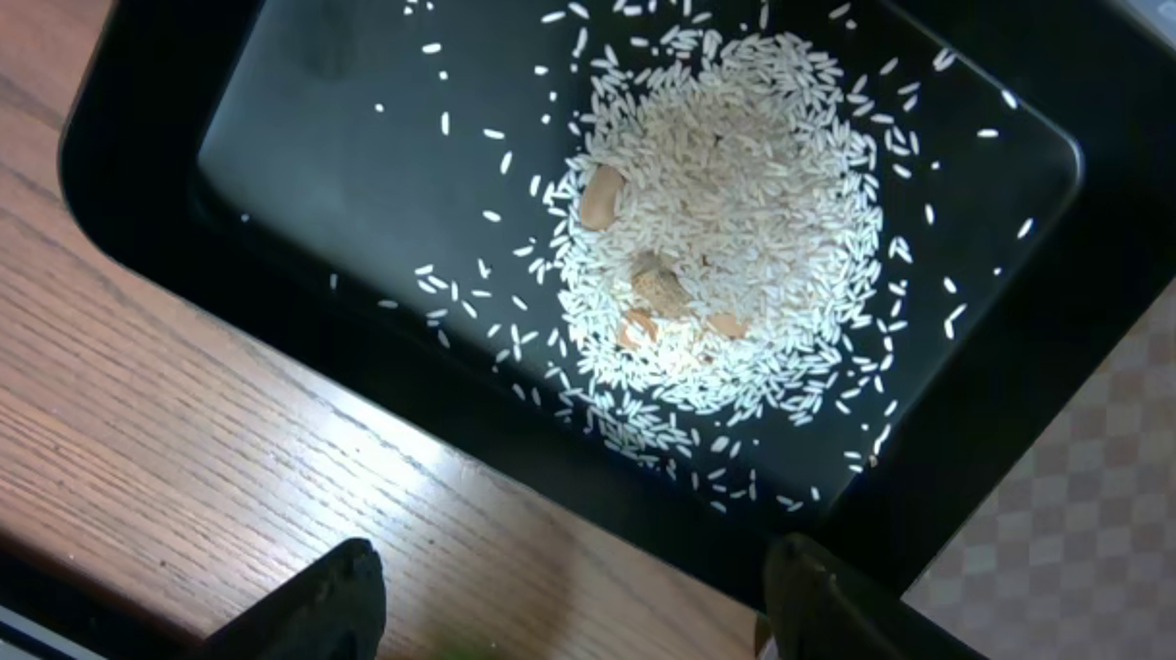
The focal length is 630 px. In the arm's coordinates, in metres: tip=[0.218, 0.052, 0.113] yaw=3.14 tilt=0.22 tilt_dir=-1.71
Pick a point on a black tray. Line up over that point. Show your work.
Black tray: at (228, 222)
Spot straight below the gripper: (557, 364)
Offset right in the image ~ -0.106 m
Offset up in the image ~ 0.046 m
Image right, in the arm's axes = (cos(yaw), sin(yaw)) = (cos(3.14), sin(3.14)) = (-1.000, 0.002)
Image up, in the arm's axes = (-sin(yaw), cos(yaw)) = (-0.002, -1.000)
Move = offset right * image right + offset up * image up = -0.106 * (-1.000, 0.002) + 0.046 * (-0.002, -1.000) = (0.106, -0.046) m
New position = tip + move = (0.218, 0.052) + (0.106, -0.046) = (0.324, 0.006) m
Length of the move = sqrt(0.106**2 + (-0.046)**2) = 0.116 m
Lined up to begin with (within 0.02 m)? 0.116 >= 0.02, so no
